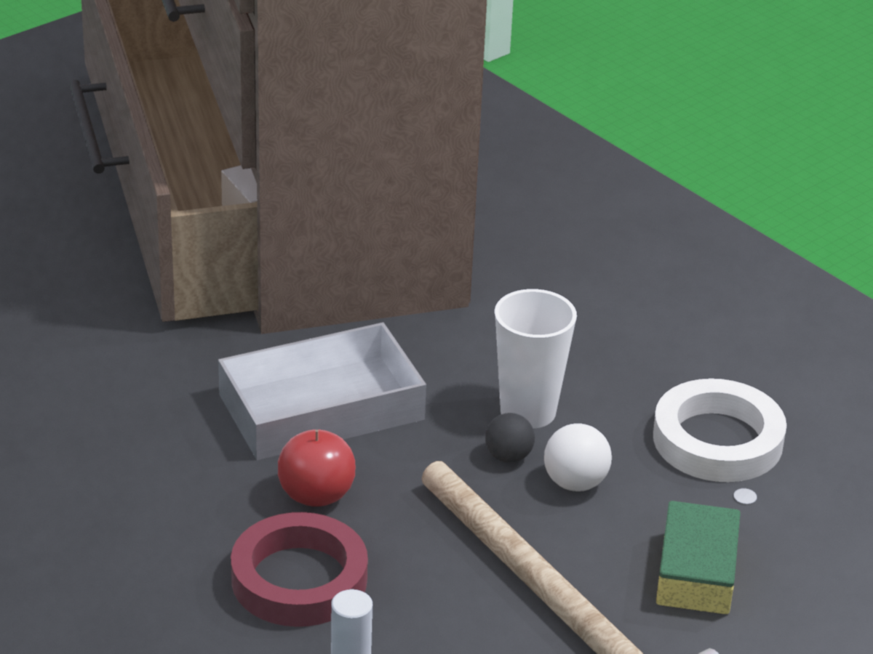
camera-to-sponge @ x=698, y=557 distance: 1.82m.
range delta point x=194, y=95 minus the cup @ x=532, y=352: 0.47m.
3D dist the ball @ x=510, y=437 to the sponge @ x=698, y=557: 0.21m.
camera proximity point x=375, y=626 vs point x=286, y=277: Point x=375, y=626.
